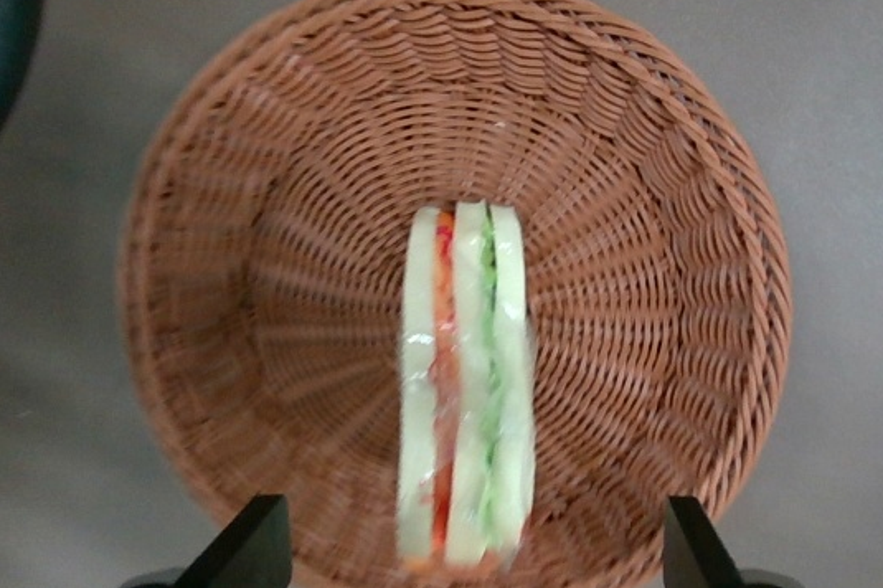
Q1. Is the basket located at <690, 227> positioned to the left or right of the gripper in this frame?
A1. right

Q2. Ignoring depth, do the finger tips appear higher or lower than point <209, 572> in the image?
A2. Higher.

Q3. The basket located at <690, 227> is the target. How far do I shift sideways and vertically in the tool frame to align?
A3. Right by 85mm, up by 64mm.

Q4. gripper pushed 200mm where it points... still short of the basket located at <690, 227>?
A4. No.

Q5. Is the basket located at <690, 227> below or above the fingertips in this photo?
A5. Above.

